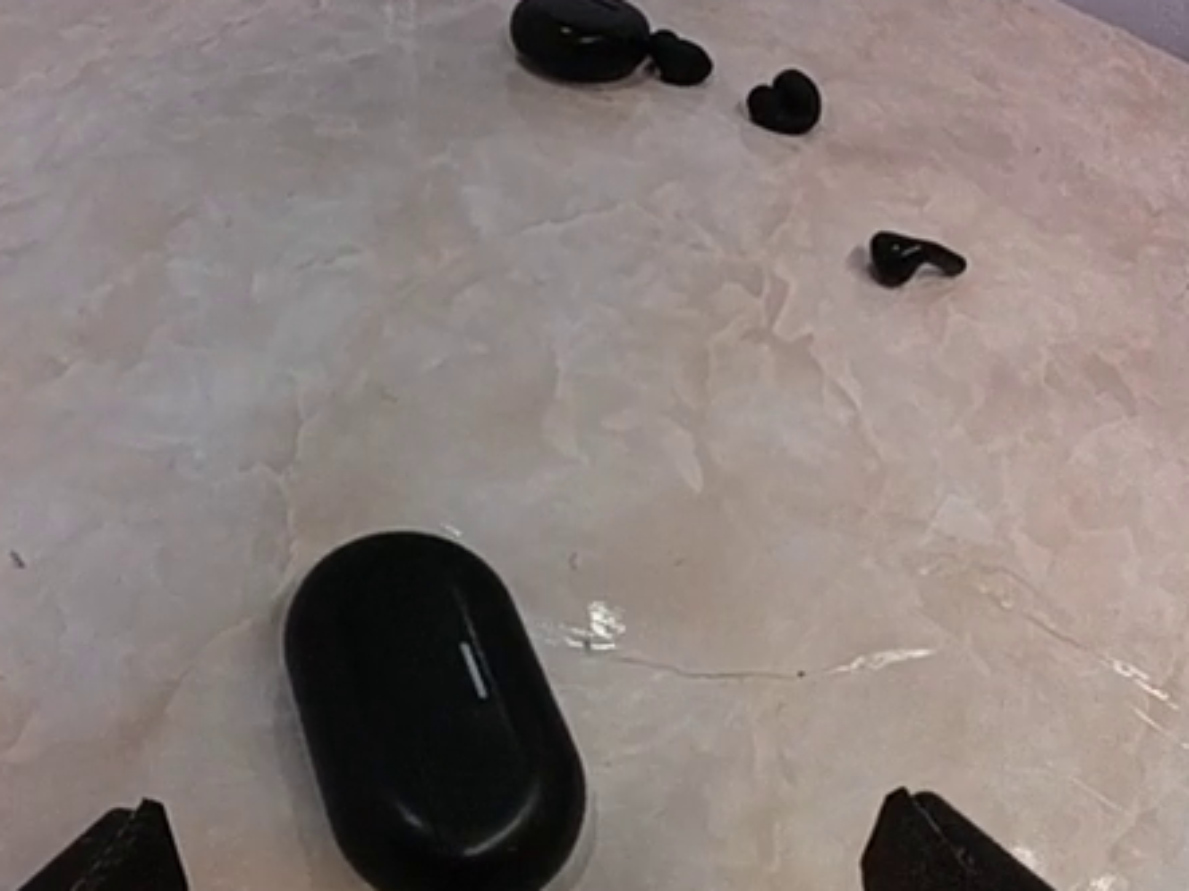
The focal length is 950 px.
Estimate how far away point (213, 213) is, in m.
0.253
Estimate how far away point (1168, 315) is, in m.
0.251
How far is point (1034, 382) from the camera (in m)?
0.225
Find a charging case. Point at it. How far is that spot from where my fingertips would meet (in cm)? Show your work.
Where the fingertips would meet: pixel (521, 860), depth ≈ 9.4 cm
Charging case: pixel (433, 717), depth ≈ 13.6 cm
Ahead = object depth − fingertip depth = 13.6 − 9.4 = 4.2 cm
Right of the fingertips ≈ -1.3 cm
Down from the fingertips ≈ -0.2 cm
Straight-line distance = √(ahead² + right² + down²) = √(4.2² + (-1.3)² + (-0.2)²) = 4.4 cm
